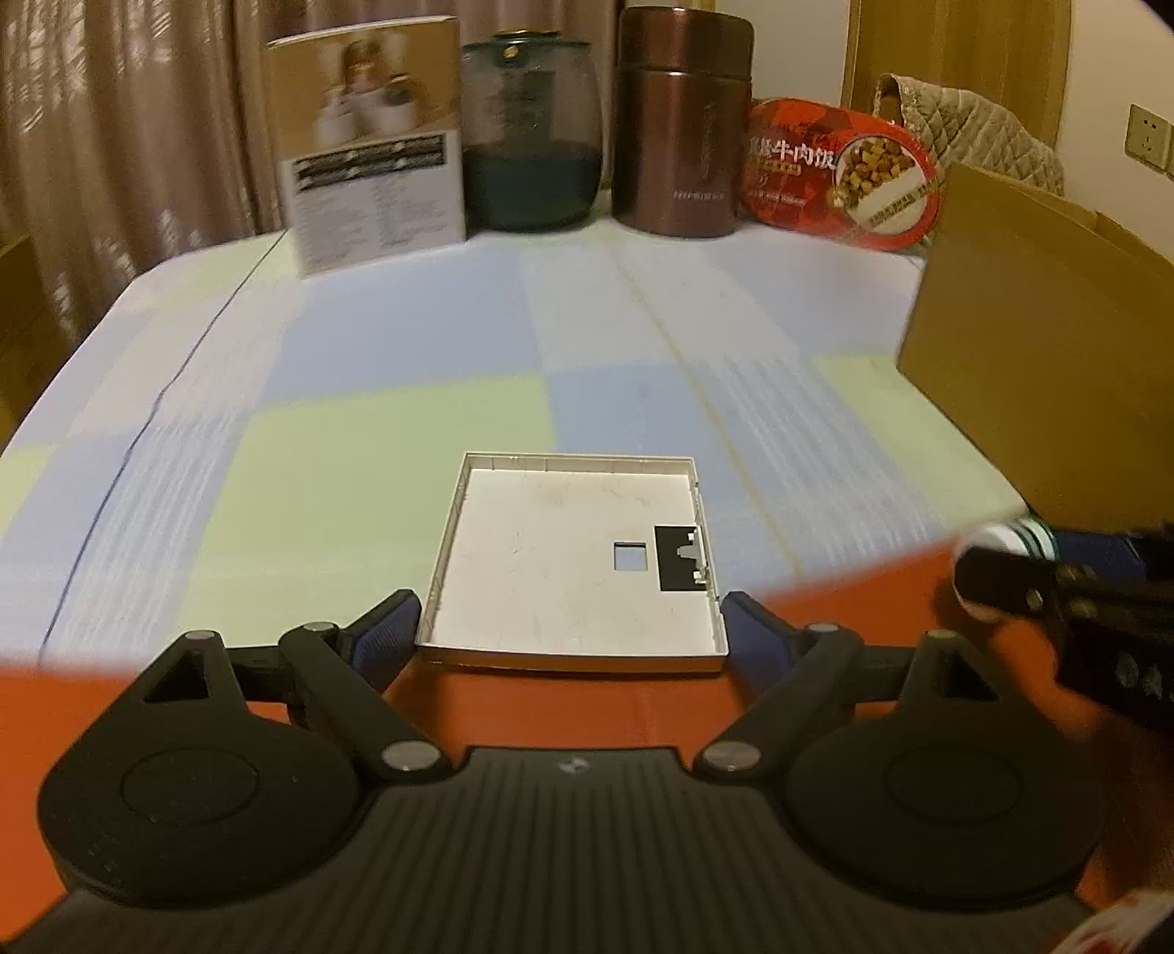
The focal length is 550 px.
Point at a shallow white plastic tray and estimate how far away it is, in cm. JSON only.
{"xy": [552, 571], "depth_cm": 16.7}
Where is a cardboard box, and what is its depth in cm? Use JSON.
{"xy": [365, 104], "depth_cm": 28.9}
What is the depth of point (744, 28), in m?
0.307
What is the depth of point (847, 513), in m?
0.195
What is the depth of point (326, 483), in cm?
20.2
